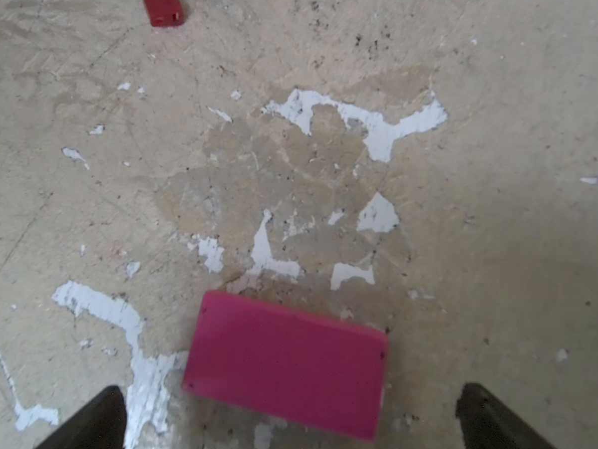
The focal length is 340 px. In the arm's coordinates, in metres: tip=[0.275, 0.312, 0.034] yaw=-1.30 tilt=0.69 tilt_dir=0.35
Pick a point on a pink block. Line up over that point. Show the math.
Pink block: pixel (283, 362)
Where the gripper would land: (288, 397)
Offset right in the picture ~ -0.001 m
Offset up in the picture ~ 0.010 m
Picture right, in the arm's axes = (cos(yaw), sin(yaw)) = (cos(-1.30), sin(-1.30)) = (0.267, -0.964)
Picture up, in the arm's axes = (-sin(yaw), cos(yaw)) = (0.964, 0.267)
Move = offset right * picture right + offset up * picture up = -0.001 * (0.267, -0.964) + 0.010 * (0.964, 0.267) = (0.009, 0.004) m
New position = tip + move = (0.275, 0.312) + (0.009, 0.004) = (0.284, 0.316) m
Distance to move = sqrt(0.009**2 + 0.004**2) = 0.010 m
Lined up before the move (within 0.02 m)? 0.010 < 0.02, so yes
